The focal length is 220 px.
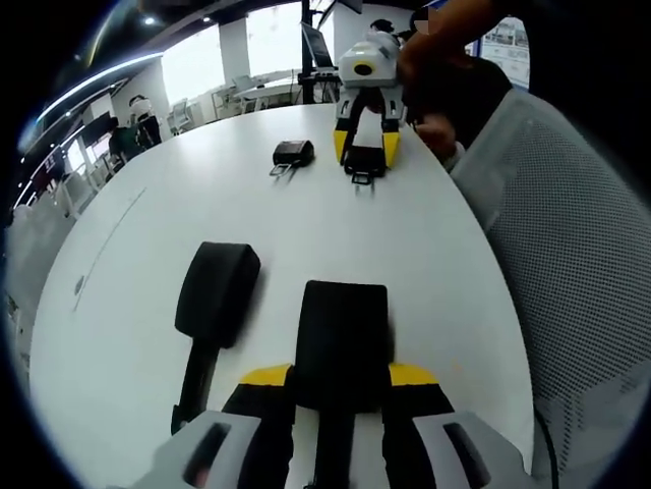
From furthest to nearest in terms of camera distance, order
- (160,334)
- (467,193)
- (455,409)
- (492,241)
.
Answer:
(467,193) > (492,241) > (160,334) > (455,409)

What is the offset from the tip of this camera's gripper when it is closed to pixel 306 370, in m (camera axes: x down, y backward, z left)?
(-0.004, 0.019, 0.017)

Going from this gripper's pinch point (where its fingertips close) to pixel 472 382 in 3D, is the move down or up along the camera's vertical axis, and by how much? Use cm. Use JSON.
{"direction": "down", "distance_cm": 2.7}

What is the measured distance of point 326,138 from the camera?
344 mm

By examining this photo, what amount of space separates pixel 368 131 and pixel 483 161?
0.771 ft

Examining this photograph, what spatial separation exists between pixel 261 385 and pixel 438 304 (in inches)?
5.28

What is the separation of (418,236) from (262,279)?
0.14 m

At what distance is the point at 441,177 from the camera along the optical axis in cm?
26.1

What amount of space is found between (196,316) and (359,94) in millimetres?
330

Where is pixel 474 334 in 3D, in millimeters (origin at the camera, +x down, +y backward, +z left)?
(57, -132, -106)

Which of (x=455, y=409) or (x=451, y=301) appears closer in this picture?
(x=455, y=409)

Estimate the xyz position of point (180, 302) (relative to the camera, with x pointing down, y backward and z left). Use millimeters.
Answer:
(31, -126, 112)

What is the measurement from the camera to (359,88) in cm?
23.9

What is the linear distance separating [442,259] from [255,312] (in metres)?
0.16

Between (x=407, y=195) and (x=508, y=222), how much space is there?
128 millimetres

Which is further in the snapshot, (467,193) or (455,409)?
(467,193)

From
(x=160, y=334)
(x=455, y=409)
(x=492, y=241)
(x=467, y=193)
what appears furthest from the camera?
(x=467, y=193)

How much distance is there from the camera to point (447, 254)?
0.18 metres

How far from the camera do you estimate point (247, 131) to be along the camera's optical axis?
41.1 centimetres

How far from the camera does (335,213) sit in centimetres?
21.3

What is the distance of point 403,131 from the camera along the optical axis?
373 millimetres

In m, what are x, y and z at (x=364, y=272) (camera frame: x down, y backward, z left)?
(0.010, -0.170, -0.024)

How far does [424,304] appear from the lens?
0.15 m

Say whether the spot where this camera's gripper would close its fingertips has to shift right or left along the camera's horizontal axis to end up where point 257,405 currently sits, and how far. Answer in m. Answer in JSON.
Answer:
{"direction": "left", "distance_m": 0.032}

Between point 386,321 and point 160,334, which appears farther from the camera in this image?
point 160,334

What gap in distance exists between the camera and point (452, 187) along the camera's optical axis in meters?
0.25

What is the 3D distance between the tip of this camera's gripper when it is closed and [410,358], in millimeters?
49
